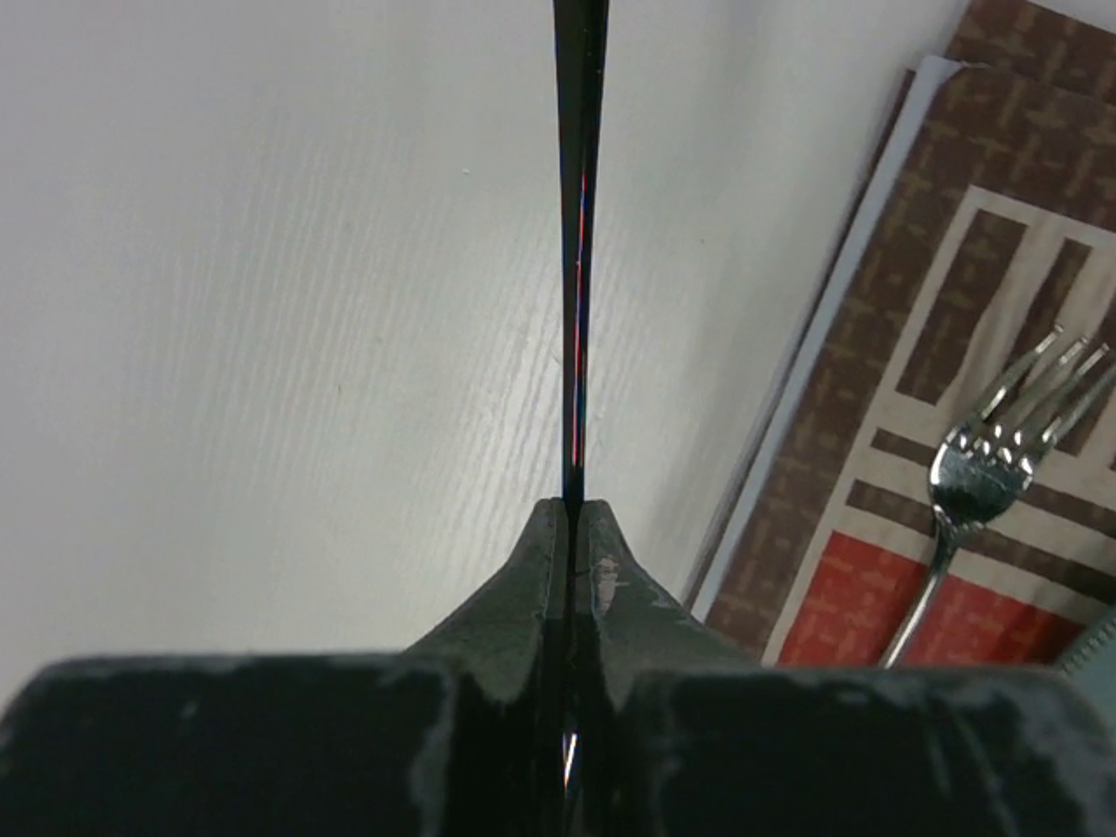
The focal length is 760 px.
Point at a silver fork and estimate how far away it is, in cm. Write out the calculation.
Location: (991, 449)
Opposite edges: (935, 456), (1003, 509)
Apparent span = √((1003 - 935)² + (509 - 456)²) = 86 px
True span ≈ 2.6 cm
Depth = focal length × true span / apparent span = 760 × 2.6 / 86 = 23.0 cm
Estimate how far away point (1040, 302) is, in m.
0.210
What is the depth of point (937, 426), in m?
0.223
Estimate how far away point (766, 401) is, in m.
0.233
